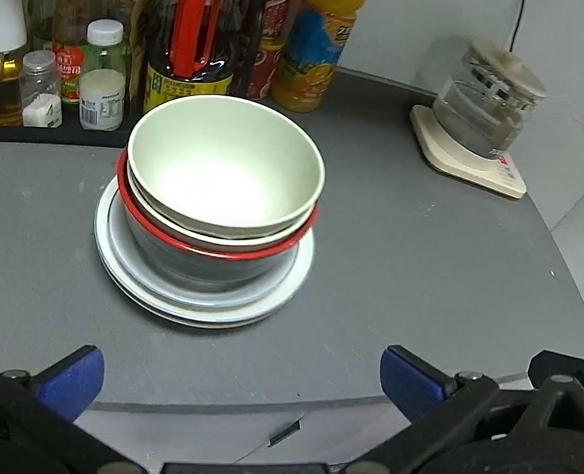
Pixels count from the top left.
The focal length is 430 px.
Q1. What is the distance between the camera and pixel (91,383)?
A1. Approximately 11.3 centimetres

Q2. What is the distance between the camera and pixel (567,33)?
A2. Approximately 66.6 centimetres

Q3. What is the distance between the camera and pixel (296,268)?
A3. Approximately 39.2 centimetres

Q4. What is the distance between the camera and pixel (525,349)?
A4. Approximately 49.0 centimetres

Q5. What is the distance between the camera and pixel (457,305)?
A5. Approximately 49.4 centimetres

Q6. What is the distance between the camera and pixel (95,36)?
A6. Approximately 38.0 centimetres

